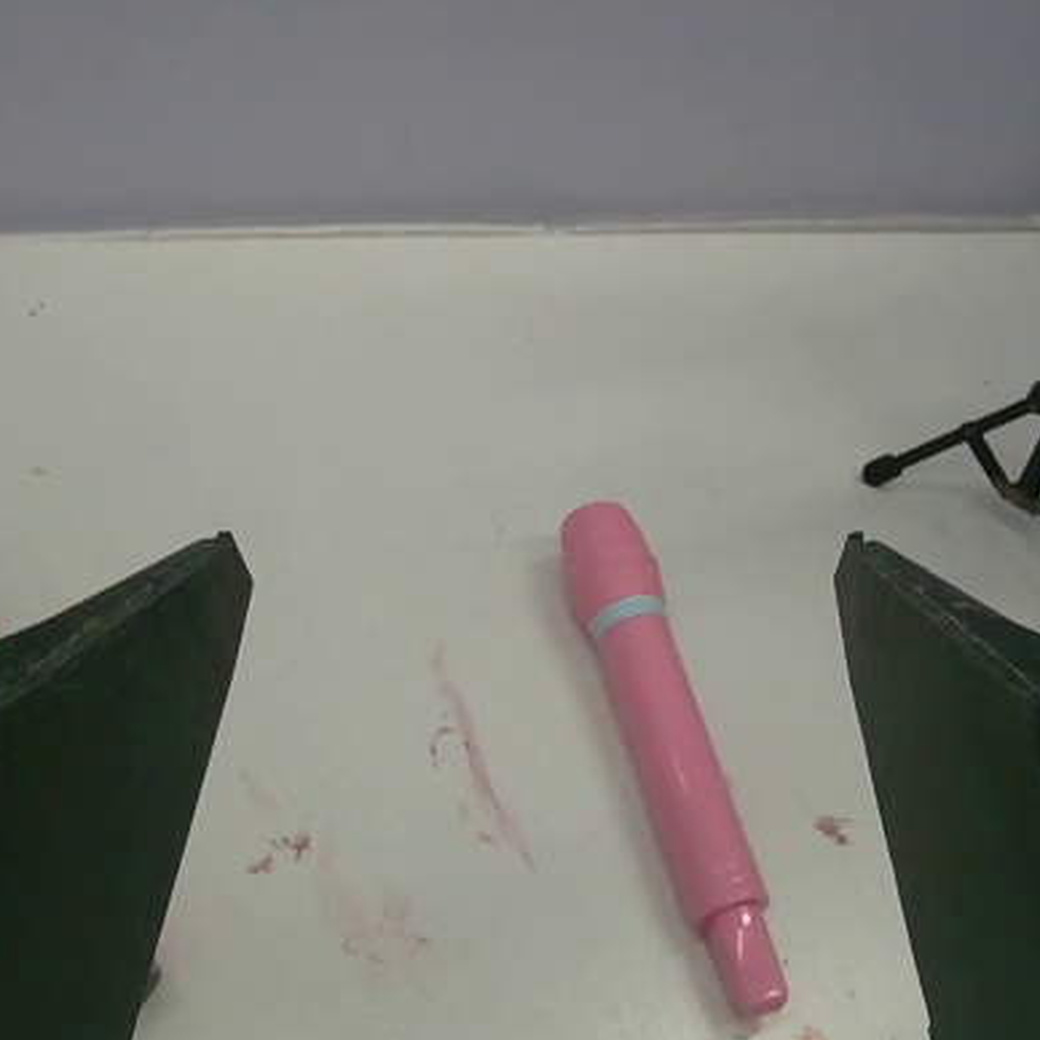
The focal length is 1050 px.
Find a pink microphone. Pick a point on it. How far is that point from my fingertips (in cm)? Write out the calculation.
Where the fingertips would meet: at (538, 568), depth ~ 14.9 cm
Pink microphone: at (615, 585), depth ~ 48.8 cm
Forward = object depth - fingertip depth = 48.8 - 14.9 = 33.9 cm
Right of the fingertips ~ 2.1 cm
Down from the fingertips ~ 5.0 cm
Straight-line distance = sqrt(forward**2 + right**2 + down**2) = sqrt(33.9**2 + 2.1**2 + 5.0**2) = 34.3 cm
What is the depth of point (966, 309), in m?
0.83
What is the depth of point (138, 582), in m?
0.12
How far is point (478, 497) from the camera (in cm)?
56.5
